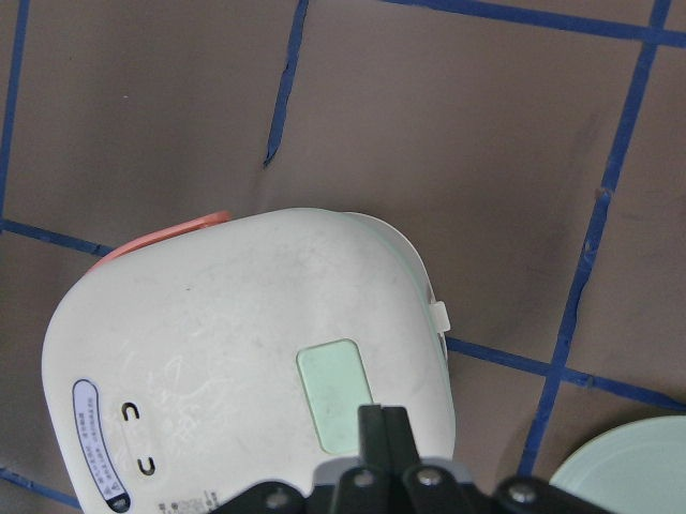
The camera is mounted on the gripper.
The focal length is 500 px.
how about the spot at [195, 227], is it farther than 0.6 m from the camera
No.
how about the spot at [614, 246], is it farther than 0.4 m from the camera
No.
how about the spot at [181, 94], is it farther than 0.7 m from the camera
No.
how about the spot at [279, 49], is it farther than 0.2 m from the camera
Yes.
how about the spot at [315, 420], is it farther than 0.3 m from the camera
No.
